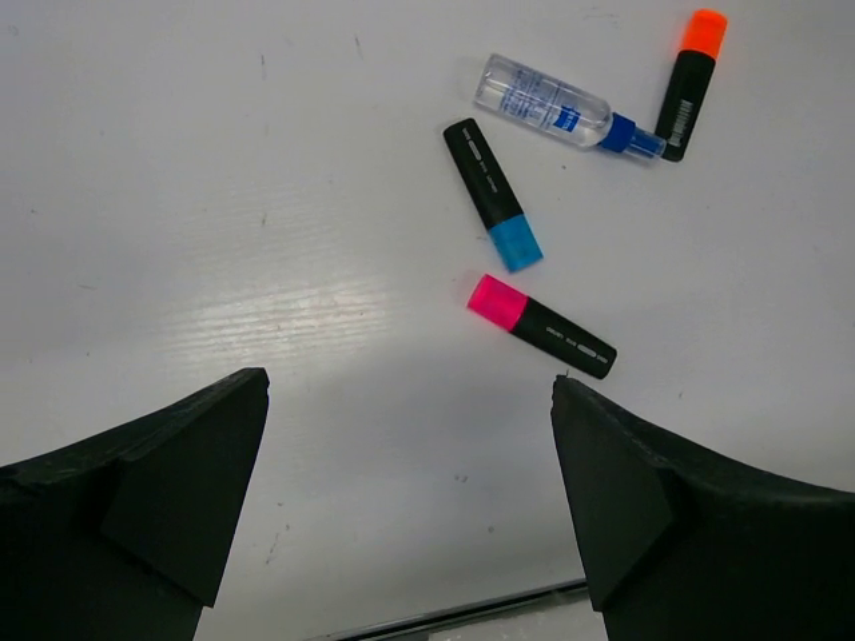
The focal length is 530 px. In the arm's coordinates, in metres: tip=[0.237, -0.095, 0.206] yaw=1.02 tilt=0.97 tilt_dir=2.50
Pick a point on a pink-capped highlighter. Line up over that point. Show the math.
Pink-capped highlighter: pixel (494, 301)
Spot straight below the gripper: (382, 373)
Gap right in the image ≈ 0.071 m
Gap up in the image ≈ 0.047 m
Image right, in the arm's axes = (cos(yaw), sin(yaw)) = (cos(1.02), sin(1.02)) = (0.523, 0.852)
Image up, in the arm's axes = (-sin(yaw), cos(yaw)) = (-0.852, 0.523)
Move = gap right · image right + gap up · image up = 0.071 · (0.523, 0.852) + 0.047 · (-0.852, 0.523) = (-0.003, 0.085) m
New position = tip + move = (0.237, -0.095) + (-0.003, 0.085) = (0.234, -0.010) m
Distance to move = √((-0.003)² + 0.085²) = 0.085 m
Already lined up (within 0.02 m)? 0.085 ≥ 0.02, so no
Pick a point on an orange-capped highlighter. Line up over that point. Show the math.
Orange-capped highlighter: pixel (704, 34)
Spot straight below the gripper: (382, 373)
Gap right in the image ≈ 0.217 m
Gap up in the image ≈ 0.235 m
Image right, in the arm's axes = (cos(yaw), sin(yaw)) = (cos(1.02), sin(1.02)) = (0.523, 0.852)
Image up, in the arm's axes = (-sin(yaw), cos(yaw)) = (-0.852, 0.523)
Move = gap right · image right + gap up · image up = 0.217 · (0.523, 0.852) + 0.235 · (-0.852, 0.523) = (-0.087, 0.308) m
New position = tip + move = (0.237, -0.095) + (-0.087, 0.308) = (0.150, 0.213) m
Distance to move = √((-0.087)² + 0.308²) = 0.320 m
Already lined up (within 0.02 m)? 0.320 ≥ 0.02, so no
